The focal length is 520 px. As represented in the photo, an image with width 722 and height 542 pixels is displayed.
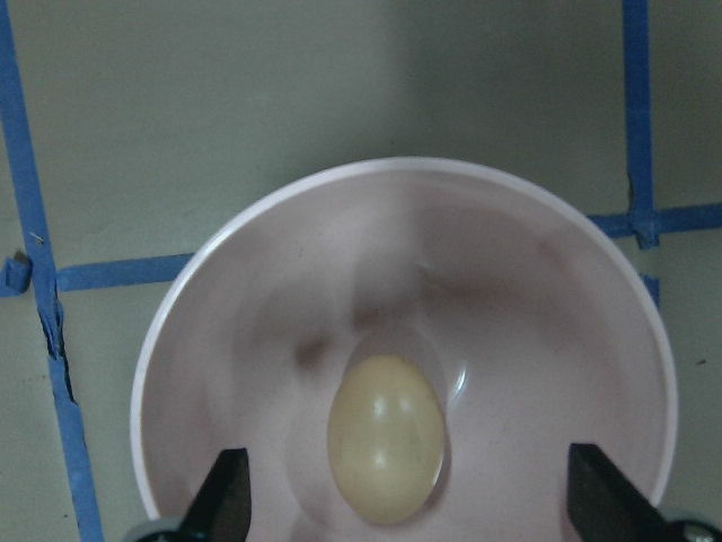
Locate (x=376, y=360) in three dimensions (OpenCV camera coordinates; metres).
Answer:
(0.004, 0.033, 0.189)

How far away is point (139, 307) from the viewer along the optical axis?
0.674ft

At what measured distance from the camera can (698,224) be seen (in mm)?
207

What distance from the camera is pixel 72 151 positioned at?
0.643 ft

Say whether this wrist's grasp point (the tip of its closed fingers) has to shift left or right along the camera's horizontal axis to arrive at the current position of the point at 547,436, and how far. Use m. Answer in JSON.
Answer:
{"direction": "right", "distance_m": 0.054}

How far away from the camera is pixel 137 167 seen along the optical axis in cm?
19.8

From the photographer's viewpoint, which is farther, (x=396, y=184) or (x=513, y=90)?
(x=513, y=90)

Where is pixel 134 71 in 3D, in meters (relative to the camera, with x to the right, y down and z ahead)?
(-0.085, -0.073, 0.193)

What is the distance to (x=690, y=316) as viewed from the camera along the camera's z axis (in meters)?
0.21

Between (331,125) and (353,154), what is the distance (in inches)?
0.53

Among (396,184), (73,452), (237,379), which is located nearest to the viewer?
(396,184)

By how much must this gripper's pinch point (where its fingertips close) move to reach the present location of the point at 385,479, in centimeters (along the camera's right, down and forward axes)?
(-0.5, 1.3, 1.8)

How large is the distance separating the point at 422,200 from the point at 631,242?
0.322 ft

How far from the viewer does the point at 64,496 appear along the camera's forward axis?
0.21m

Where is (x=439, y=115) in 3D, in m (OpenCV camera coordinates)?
(0.028, -0.059, 0.198)

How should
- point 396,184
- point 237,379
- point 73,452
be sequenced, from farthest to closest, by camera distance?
point 73,452
point 237,379
point 396,184

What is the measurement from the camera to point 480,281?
19.6 centimetres

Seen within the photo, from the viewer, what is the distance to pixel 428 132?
199mm

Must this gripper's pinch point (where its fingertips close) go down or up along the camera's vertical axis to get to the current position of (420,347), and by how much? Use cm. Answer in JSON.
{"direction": "up", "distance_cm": 2.8}

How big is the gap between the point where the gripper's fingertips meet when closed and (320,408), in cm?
5.6

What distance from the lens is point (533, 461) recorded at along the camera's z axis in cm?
19.1

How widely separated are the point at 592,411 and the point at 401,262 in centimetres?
8.4

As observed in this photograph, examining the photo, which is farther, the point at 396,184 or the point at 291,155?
the point at 291,155

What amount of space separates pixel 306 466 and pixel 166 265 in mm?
95

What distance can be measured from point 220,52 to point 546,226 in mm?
132

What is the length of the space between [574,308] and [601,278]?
0.066 feet
